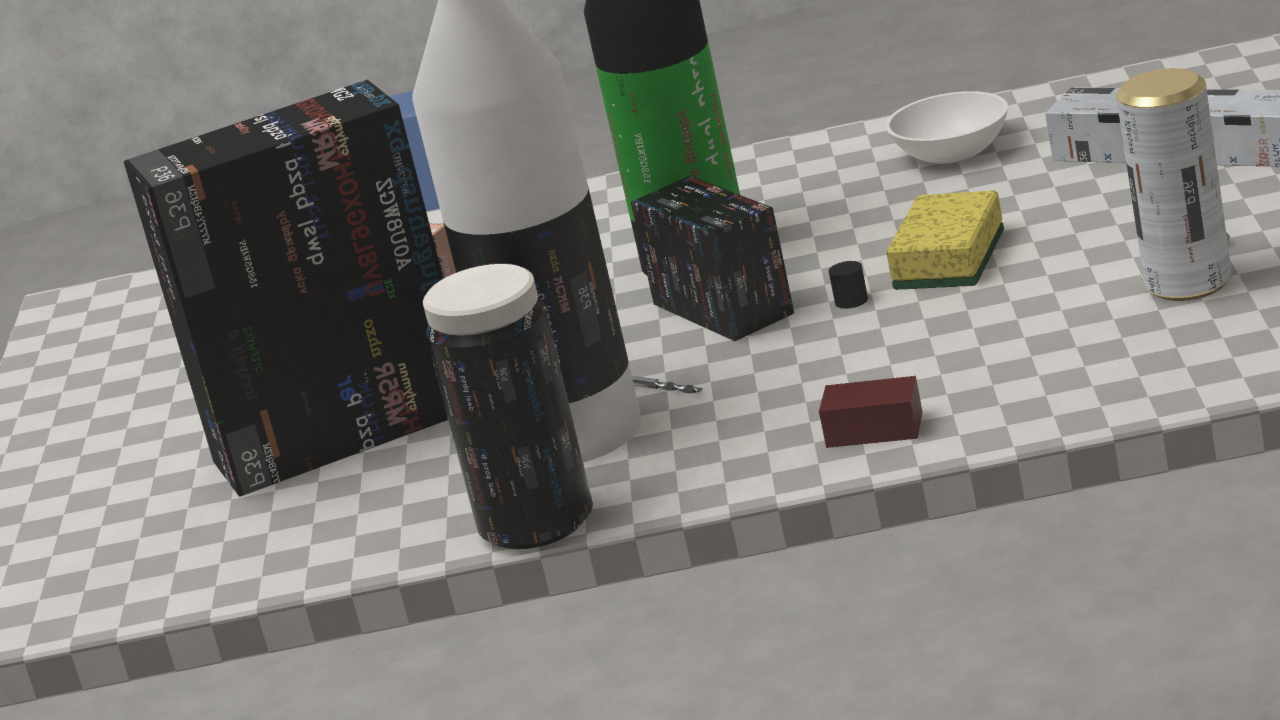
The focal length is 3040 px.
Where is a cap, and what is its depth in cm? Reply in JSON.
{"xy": [848, 284], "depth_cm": 193.0}
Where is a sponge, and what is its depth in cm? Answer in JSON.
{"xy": [945, 240], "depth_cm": 193.1}
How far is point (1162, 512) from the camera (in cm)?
303.5
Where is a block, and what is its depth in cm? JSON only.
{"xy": [871, 411], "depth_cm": 175.4}
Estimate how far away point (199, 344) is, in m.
1.830
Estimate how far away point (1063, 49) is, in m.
4.255
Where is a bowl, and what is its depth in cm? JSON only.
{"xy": [948, 126], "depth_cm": 215.9}
